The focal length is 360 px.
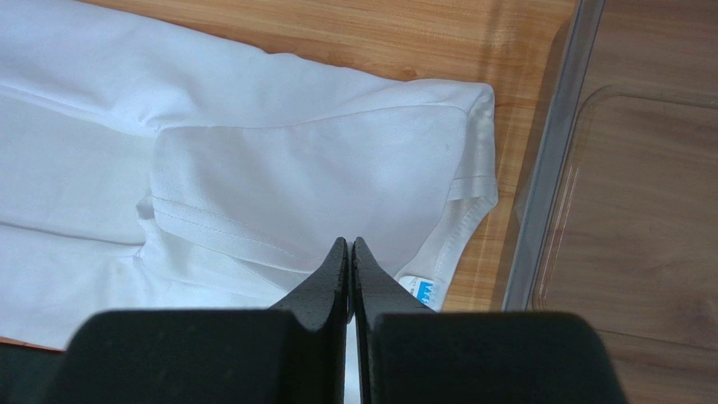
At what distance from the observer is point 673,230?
26.5 centimetres

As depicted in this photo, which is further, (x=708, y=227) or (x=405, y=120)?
(x=708, y=227)

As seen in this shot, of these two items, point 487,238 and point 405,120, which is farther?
point 487,238

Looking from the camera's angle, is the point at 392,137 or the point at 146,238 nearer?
the point at 392,137

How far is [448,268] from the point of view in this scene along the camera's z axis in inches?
10.78

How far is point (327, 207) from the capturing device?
9.61 inches

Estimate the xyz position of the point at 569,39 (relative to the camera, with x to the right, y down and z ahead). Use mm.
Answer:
(99, -75, 166)

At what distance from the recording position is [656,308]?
275 mm

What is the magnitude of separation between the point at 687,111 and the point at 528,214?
0.580 ft

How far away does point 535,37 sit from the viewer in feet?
0.813

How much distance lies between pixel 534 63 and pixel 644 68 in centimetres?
7.6

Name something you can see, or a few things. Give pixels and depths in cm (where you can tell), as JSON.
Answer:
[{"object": "folded white cloth", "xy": [295, 160], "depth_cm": 24.9}, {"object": "label", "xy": [422, 290]}]

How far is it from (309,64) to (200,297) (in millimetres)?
197

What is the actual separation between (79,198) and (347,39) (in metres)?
0.238

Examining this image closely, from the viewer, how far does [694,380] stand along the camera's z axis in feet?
0.925

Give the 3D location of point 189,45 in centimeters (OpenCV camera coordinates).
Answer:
(-11.8, -11.1, 25.7)

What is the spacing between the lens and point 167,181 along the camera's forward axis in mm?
242

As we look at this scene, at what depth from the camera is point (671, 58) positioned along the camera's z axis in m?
0.247
